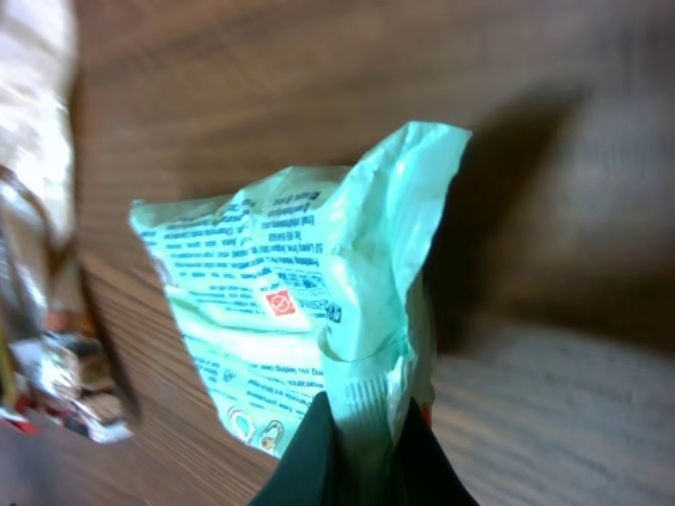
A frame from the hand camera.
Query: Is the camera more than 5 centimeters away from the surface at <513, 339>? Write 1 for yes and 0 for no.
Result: 1
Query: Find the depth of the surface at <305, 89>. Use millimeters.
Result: 123
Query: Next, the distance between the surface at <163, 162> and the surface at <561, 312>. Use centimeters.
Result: 14.3
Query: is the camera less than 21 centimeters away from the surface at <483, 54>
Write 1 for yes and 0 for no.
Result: 1
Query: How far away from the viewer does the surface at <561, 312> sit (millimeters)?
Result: 97
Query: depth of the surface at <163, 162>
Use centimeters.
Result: 17.1
